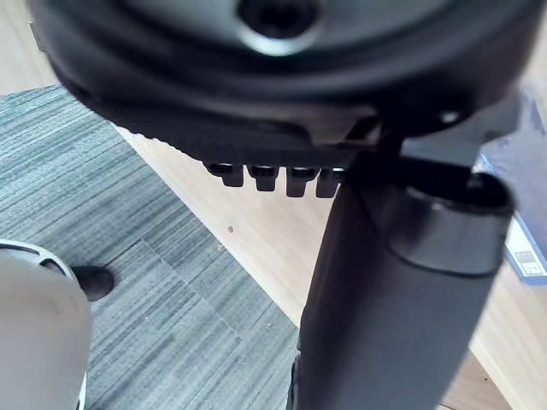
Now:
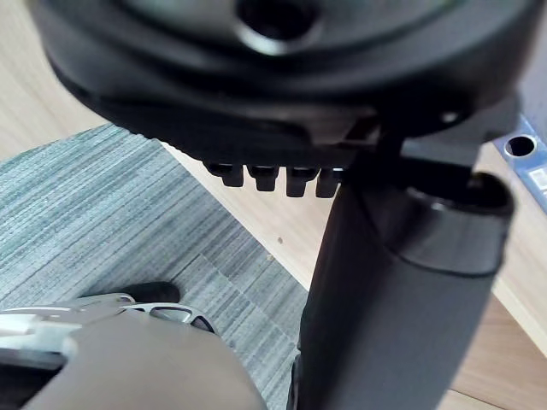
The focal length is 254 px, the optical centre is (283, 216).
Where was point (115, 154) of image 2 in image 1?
[50, 123]
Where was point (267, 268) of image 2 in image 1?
[216, 259]
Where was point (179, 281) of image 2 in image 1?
[114, 267]
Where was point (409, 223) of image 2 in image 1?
on the gripper
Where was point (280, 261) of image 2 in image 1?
[232, 253]
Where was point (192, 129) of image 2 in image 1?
on the gripper
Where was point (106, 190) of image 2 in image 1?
[35, 162]
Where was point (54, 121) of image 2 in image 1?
out of view
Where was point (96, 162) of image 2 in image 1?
[26, 130]
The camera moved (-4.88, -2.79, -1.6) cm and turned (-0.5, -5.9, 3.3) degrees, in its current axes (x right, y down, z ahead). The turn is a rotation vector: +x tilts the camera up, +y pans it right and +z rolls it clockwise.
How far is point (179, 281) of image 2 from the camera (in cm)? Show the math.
In image 1: (114, 267)
Lens distortion: small
With the camera's turn undone = (114, 267) rotated by (0.5, 5.9, -3.3) degrees = (153, 270)
Disparity in x = 153 - 179 = -26 px
Pixels from centre = 153 - 283 = -130 px
Depth = (focal length * move right - pixels from centre * move ahead) / disparity = (254 * (-4.88) - (-130) * (-1.6)) / (-26) = (-1239.52 - 208) / (-26) = -1447.52 / (-26) = 55.7 cm
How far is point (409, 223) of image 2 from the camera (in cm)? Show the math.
In image 1: it moves with the camera, so can't triangulate
Estimated depth: about 4.0 cm
